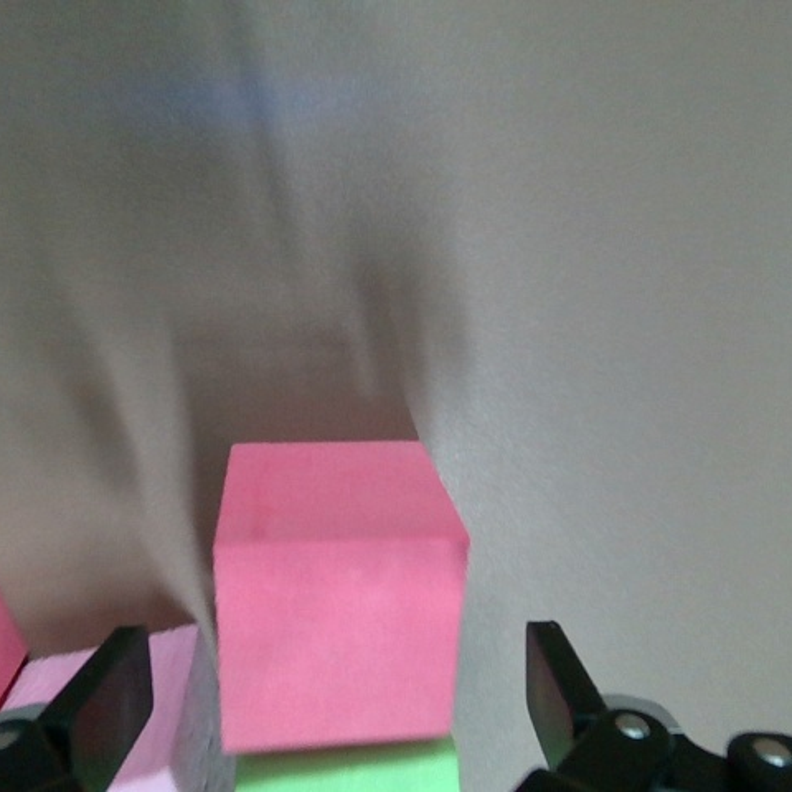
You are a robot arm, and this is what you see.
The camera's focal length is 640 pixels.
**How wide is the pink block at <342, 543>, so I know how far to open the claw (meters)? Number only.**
0.058

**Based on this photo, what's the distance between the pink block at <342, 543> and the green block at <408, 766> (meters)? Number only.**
0.070

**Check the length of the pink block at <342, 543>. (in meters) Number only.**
0.082

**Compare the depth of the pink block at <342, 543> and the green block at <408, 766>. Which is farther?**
green block

